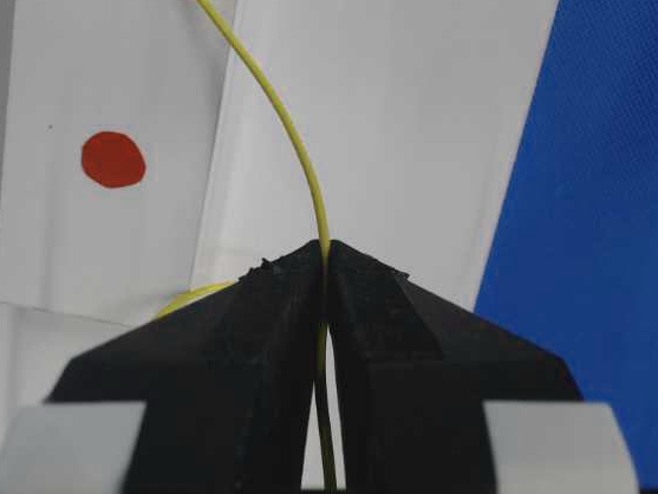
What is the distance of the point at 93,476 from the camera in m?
0.063

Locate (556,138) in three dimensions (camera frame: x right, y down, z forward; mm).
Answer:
(69, -33, 227)

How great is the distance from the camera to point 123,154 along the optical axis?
0.646 ft

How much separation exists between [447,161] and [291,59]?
2.18 inches

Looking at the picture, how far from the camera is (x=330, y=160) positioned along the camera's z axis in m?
0.223

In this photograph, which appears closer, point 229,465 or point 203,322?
point 229,465

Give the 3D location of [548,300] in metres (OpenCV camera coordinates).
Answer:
(0.071, 0.017, 0.245)

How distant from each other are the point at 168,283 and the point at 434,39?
0.102 meters

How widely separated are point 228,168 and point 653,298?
0.470ft

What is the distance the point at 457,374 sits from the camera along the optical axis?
77 millimetres

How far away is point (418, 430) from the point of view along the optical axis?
6.9 centimetres

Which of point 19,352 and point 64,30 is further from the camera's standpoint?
point 19,352

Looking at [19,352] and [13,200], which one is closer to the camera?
[13,200]

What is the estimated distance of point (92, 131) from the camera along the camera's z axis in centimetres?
19.4

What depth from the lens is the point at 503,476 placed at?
64mm

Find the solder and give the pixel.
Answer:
(294, 131)

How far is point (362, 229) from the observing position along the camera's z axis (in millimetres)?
231

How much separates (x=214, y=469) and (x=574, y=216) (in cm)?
19.5
